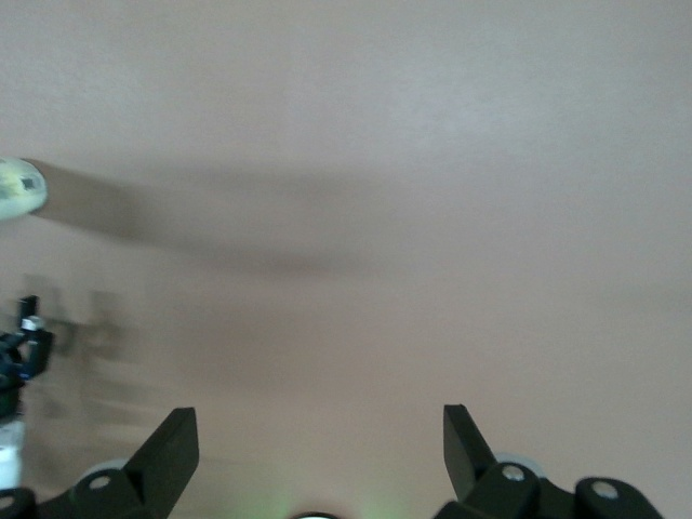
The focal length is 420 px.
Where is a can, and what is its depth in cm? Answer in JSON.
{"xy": [16, 187], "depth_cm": 49.6}
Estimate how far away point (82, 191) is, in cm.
54.6
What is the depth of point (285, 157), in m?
0.519
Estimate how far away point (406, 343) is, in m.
0.581
